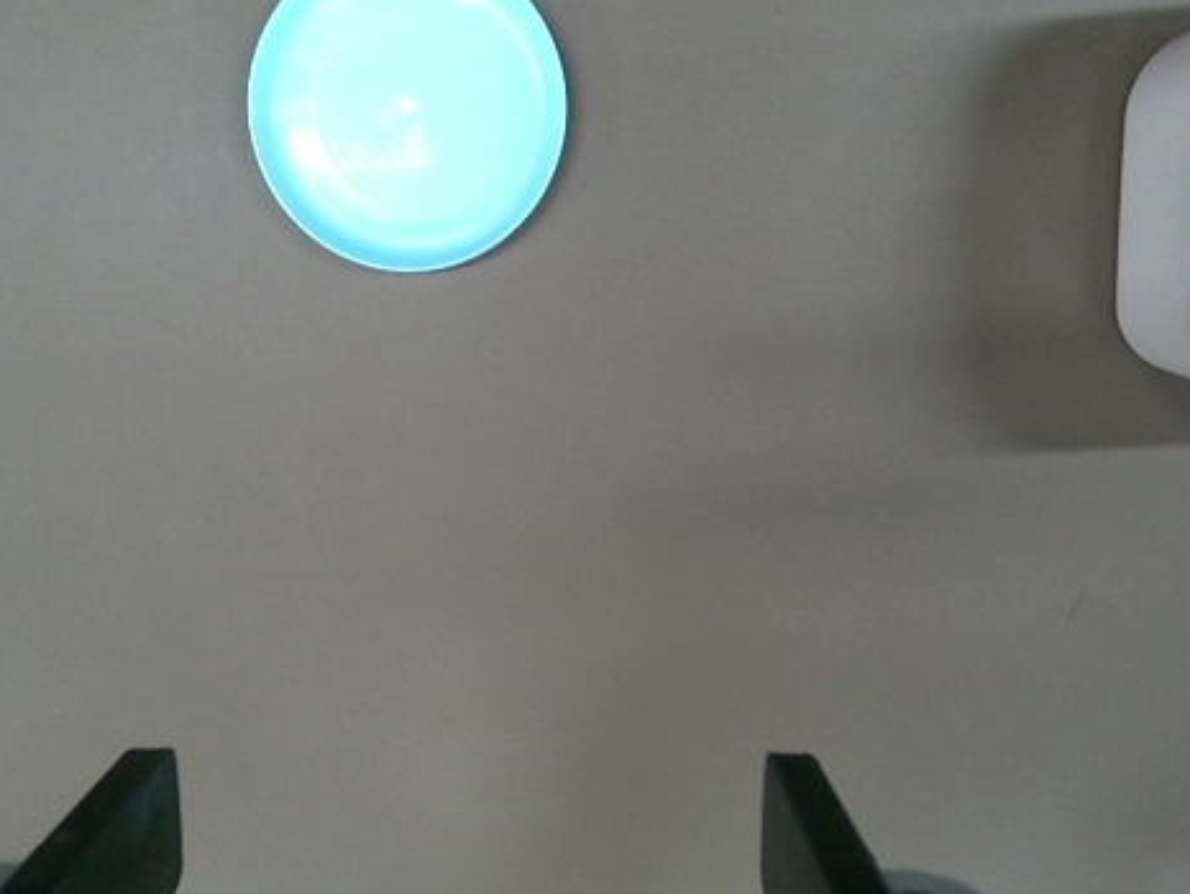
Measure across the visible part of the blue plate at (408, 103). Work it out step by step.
Physical size ≈ 18.5 cm
Edges: (249, 105), (566, 105)
Size in pixels = 566 - 249 = 317 px
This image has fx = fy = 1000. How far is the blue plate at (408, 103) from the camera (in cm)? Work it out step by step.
Depth = focal length × physical size / size in pixels = 1000 × 18.5 / 317 = 58.4 cm
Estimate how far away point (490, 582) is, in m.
0.650
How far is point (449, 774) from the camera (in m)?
0.680
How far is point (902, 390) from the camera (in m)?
0.618
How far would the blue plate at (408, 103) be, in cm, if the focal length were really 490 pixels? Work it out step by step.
Depth = focal length × physical size / size in pixels = 490 × 18.5 / 317 = 28.6 cm
